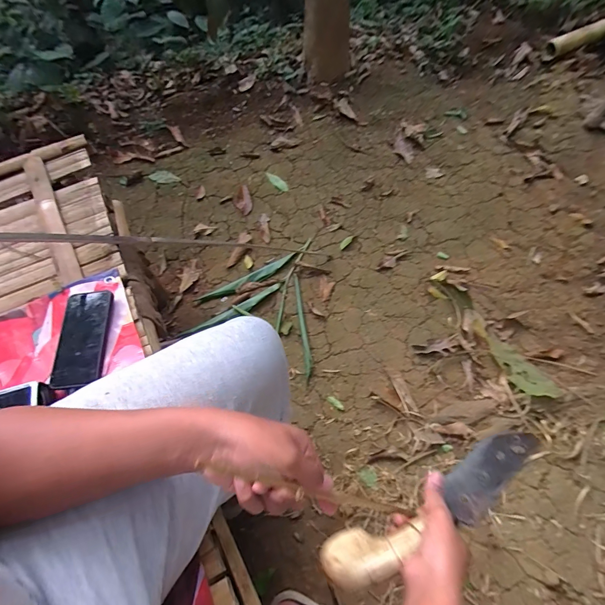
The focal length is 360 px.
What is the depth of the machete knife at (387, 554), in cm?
49.9
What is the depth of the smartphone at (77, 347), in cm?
58.3
